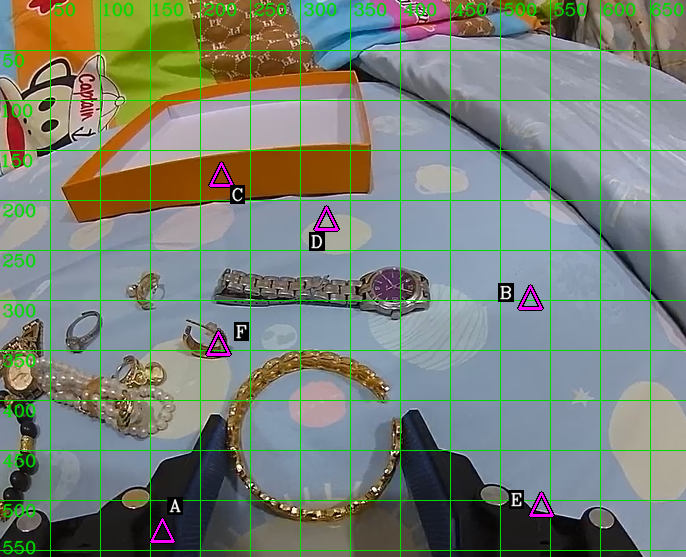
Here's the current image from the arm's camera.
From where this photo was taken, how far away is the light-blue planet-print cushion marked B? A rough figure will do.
161 mm
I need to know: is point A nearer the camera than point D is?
yes
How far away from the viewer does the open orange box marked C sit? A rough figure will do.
211 mm
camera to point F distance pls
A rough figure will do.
138 mm
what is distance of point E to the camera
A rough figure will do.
96 mm
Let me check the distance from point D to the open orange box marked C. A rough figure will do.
68 mm
